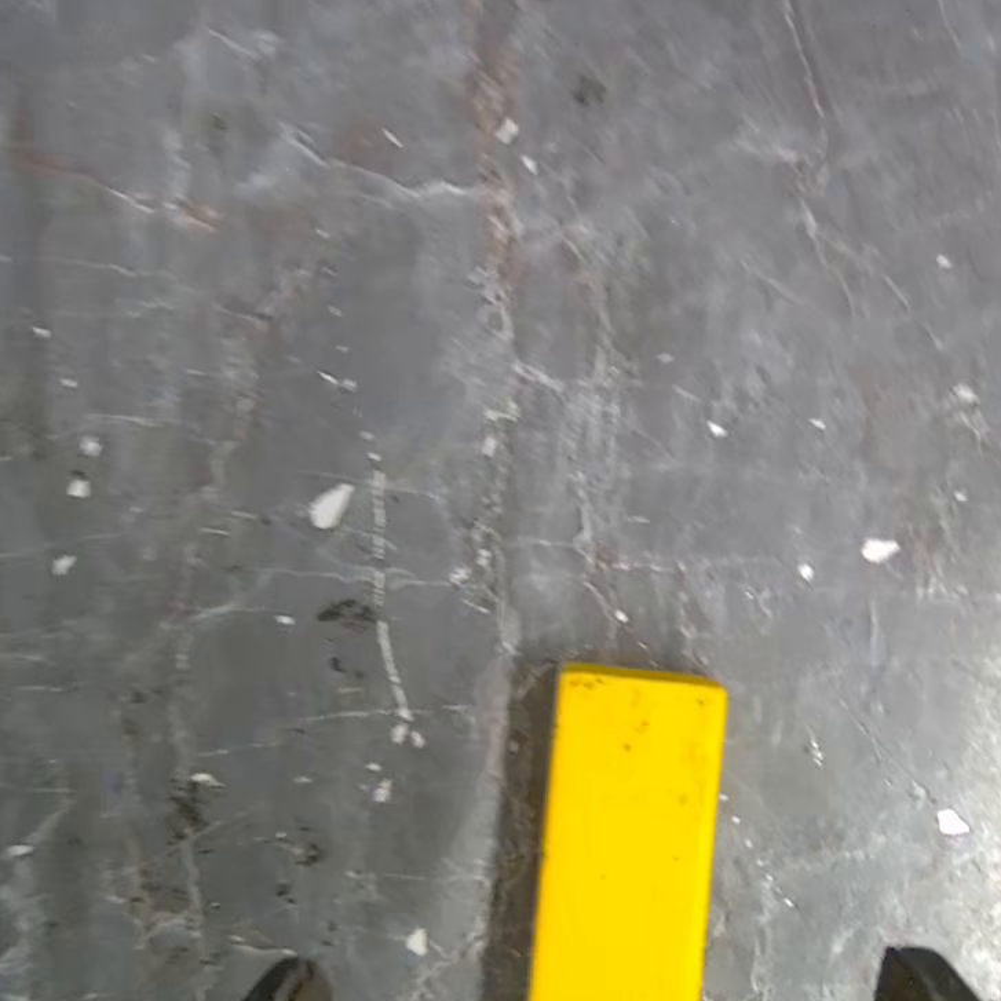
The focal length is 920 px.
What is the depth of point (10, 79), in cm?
17.3
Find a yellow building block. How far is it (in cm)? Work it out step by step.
Position in the image: (638, 735)
Opposite edges: (533, 953), (703, 969)
Span in the image = √((703 - 533)² + (969 - 953)²) = 171 px
Physical span ≈ 2.9 cm
Depth = focal length × physical span / span in the image = 920 × 2.9 / 171 = 15.6 cm
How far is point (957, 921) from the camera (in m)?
0.174
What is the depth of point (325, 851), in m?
0.170
